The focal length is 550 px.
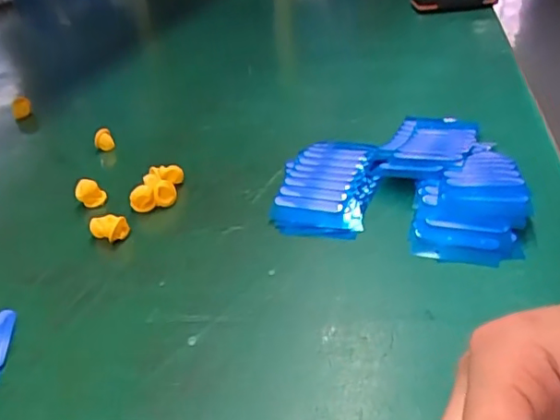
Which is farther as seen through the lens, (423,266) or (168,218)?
(168,218)

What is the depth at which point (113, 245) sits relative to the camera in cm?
39.6

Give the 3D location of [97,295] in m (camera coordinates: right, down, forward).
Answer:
(-0.118, 0.056, 0.353)

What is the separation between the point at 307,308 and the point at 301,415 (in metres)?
0.075

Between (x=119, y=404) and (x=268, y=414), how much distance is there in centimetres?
7.7

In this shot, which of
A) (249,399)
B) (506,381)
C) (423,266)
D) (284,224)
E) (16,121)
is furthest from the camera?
(16,121)

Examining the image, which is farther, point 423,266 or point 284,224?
point 284,224

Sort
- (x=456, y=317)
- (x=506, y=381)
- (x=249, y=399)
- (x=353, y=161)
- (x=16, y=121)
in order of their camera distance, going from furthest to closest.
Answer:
(x=16, y=121)
(x=353, y=161)
(x=456, y=317)
(x=249, y=399)
(x=506, y=381)

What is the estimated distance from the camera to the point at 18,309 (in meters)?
0.348

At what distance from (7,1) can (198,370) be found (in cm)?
109.6

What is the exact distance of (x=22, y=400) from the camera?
0.933 feet

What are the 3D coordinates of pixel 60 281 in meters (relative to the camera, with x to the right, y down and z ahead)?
(-0.149, 0.048, 0.369)

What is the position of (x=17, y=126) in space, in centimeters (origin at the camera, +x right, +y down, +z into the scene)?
(-28.9, -9.1, 60.3)

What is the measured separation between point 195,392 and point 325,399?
0.067 meters

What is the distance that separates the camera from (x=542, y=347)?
16.1cm

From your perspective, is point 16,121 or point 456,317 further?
point 16,121

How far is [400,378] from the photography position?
282 millimetres

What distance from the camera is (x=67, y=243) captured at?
0.405 m

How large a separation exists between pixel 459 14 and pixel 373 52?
15.8 cm

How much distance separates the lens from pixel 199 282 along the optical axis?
35.8 centimetres

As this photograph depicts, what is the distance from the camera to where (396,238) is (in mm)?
379

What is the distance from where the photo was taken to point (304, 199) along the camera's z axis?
0.411 m

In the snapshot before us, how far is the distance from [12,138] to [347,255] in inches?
15.97
